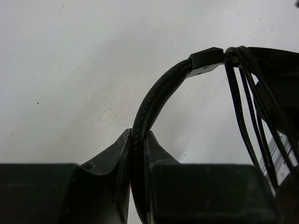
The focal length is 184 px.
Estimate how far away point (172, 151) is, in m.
0.333
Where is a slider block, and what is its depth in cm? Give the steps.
Pixel: (205, 58)
Endpoints: (200, 50), (207, 71)
Size in the image = √((207 - 200)² + (71 - 50)²) = 22 px
True size ≈ 1.7 cm
Distance = focal length × true size / size in the image = 184 × 1.7 / 22 = 14.2 cm
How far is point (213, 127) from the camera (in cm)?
35.7
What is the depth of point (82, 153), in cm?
30.2
